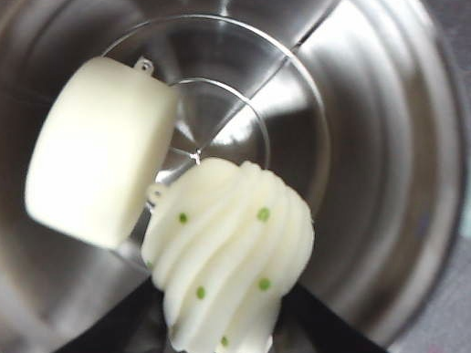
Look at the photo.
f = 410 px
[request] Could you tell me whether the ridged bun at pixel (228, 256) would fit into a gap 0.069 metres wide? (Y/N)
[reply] Y.
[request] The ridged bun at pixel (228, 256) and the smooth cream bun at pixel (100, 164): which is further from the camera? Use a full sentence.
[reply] Between the smooth cream bun at pixel (100, 164) and the ridged bun at pixel (228, 256), the one that lies farther from the camera is the smooth cream bun.
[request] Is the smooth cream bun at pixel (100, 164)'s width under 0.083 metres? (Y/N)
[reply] Y.
